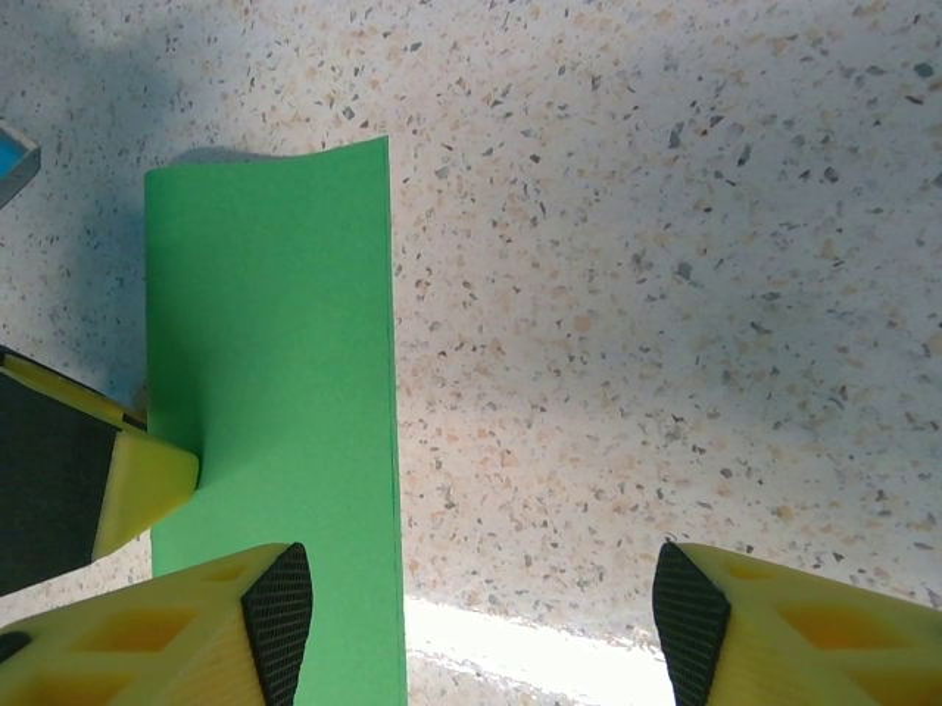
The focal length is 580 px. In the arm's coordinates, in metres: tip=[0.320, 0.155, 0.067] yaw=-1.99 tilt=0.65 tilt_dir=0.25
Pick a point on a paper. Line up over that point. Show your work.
Paper: pixel (278, 324)
Going straight down, the gripper lands at: (579, 502)
Error right in the image ≈ -0.094 m
Error up in the image ≈ 0.050 m
Image right, in the arm's axes = (cos(yaw), sin(yaw)) = (cos(-1.99), sin(-1.99)) = (-0.407, -0.913)
Image up, in the arm's axes = (-sin(yaw), cos(yaw)) = (0.913, -0.407)
Move = error right · image right + error up · image up = -0.094 · (-0.407, -0.913) + 0.050 · (0.913, -0.407) = (0.084, 0.065) m
Goal = tip + move = (0.320, 0.155) + (0.084, 0.065) = (0.404, 0.220) m
Length of the move = √(0.084² + 0.065²) = 0.106 m
Lined up before moving (within 0.02 m)? 0.106 ≥ 0.02, so no
